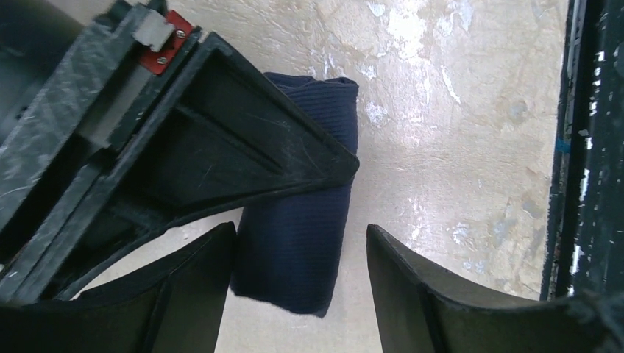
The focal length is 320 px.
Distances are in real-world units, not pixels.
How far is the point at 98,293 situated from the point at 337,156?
0.310 feet

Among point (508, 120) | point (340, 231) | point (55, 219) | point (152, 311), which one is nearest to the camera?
point (152, 311)

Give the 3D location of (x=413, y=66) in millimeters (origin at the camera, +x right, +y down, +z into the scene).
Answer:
(53, -61, 172)

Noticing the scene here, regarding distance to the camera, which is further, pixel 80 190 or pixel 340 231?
pixel 340 231

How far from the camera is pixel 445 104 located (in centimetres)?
17.6

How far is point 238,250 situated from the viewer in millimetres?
144

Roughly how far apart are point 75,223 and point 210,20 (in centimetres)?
12.1

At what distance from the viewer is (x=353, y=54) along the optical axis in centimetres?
17.1

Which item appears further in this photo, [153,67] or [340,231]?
[340,231]

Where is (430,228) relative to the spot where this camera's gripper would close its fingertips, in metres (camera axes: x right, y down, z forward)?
(0.075, 0.005, 0.039)

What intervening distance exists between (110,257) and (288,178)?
6.8cm

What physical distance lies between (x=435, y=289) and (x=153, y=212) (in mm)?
94

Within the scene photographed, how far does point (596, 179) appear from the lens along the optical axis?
181mm

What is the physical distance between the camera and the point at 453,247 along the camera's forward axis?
189mm

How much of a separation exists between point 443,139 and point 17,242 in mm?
187

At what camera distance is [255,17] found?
0.547 ft

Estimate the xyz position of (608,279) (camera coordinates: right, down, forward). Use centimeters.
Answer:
(17.7, 6.1, 19.0)

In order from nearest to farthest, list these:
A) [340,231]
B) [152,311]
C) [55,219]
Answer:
1. [152,311]
2. [55,219]
3. [340,231]

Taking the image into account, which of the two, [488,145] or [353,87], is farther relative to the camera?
[488,145]

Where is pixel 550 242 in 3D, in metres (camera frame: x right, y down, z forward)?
(0.142, 0.039, 0.190)

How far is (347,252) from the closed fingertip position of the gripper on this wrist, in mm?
52

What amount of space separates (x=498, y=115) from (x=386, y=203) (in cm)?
8.0

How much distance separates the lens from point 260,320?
0.194 m

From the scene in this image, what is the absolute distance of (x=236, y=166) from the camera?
4.79 inches

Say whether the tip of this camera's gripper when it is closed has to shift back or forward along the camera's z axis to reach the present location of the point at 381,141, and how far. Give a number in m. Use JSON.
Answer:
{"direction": "forward", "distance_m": 0.030}

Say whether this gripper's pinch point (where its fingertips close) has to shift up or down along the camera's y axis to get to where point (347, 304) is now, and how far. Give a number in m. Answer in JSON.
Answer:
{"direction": "down", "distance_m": 0.053}

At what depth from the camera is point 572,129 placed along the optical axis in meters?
0.179
